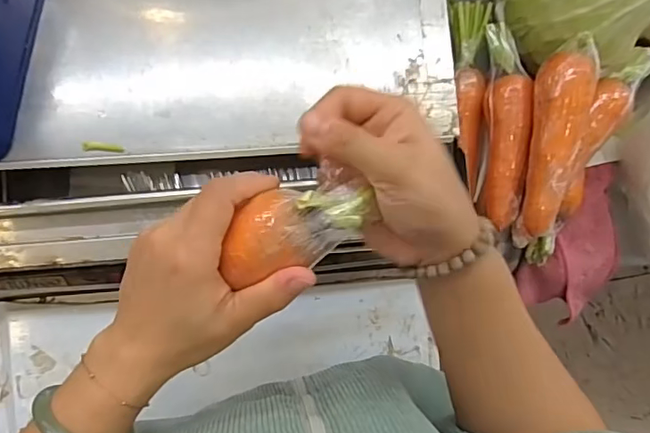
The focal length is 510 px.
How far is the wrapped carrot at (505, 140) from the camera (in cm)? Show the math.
Edges: (511, 34), (501, 233)
True size ≈ 19.4 cm
Size in pixels = √((511 − 501)² + (233 − 34)²) = 199 px
Distance from the camera = focal length × true size / size in pixels = 510 × 19.4 / 199 = 49.7 cm
